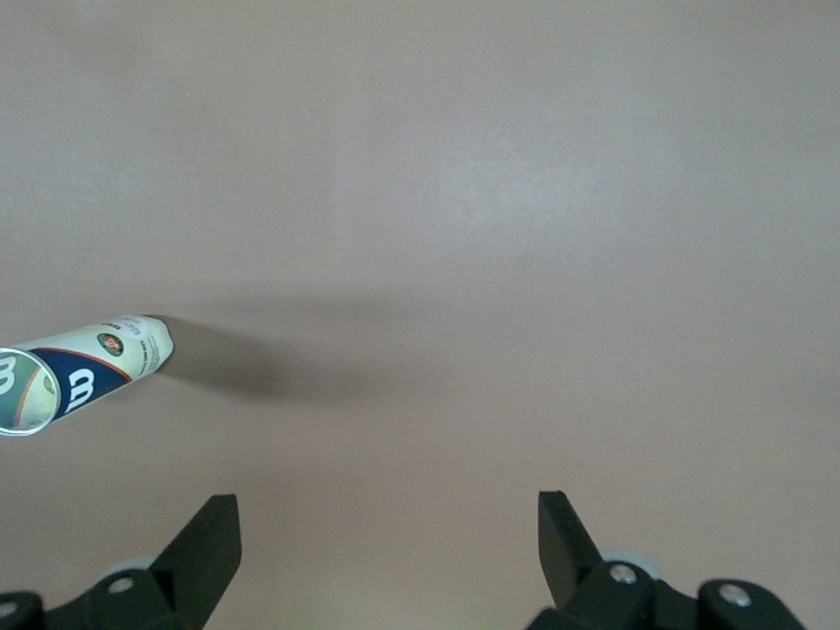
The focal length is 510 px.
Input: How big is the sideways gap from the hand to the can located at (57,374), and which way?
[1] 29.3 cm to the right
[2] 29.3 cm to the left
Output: [2] 29.3 cm to the left
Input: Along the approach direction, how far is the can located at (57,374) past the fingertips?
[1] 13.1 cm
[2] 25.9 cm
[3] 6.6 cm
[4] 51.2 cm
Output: [2] 25.9 cm
